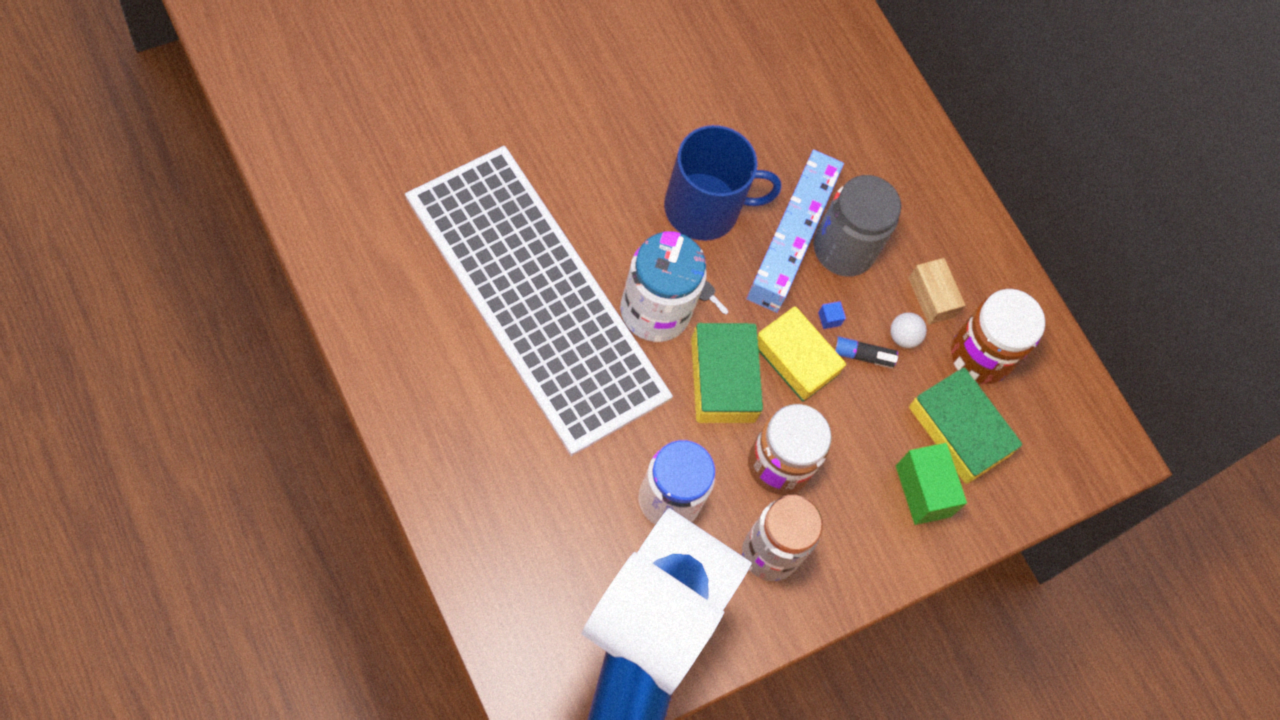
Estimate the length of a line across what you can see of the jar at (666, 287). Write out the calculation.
Actual span ≈ 7.7 cm
Endpoints: (628, 275), (697, 298)
Apparent span = √((697 - 628)² + (298 - 275)²) = 73 px
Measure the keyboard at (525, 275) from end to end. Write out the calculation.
Actual span ≈ 35.6 cm
Endpoints: (457, 169), (621, 426)
Apparent span = √((621 - 457)² + (426 - 169)²) = 305 px
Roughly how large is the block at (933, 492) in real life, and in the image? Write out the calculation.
Actual span ≈ 7.8 cm
Endpoints: (918, 448), (942, 518)
Apparent span = √((942 - 918)² + (518 - 448)²) = 74 px
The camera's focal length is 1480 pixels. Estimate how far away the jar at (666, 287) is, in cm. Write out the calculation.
Depth = focal length · actual span / apparent span = 1480 · 7.7 / 73 = 156.1 cm
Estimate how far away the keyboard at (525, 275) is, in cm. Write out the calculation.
Depth = focal length · actual span / apparent span = 1480 · 35.6 / 305 = 172.7 cm
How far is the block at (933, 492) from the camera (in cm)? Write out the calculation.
Depth = focal length · actual span / apparent span = 1480 · 7.8 / 74 = 156.0 cm
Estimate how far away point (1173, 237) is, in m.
1.79
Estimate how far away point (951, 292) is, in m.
1.69
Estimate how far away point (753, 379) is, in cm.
160.8
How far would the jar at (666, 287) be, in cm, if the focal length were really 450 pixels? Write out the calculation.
Depth = focal length · actual span / apparent span = 450 · 7.7 / 73 = 47.5 cm
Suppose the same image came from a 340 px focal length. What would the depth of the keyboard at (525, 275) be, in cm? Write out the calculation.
Depth = focal length · actual span / apparent span = 340 · 35.6 / 305 = 39.7 cm
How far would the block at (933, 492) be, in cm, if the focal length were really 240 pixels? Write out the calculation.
Depth = focal length · actual span / apparent span = 240 · 7.8 / 74 = 25.3 cm
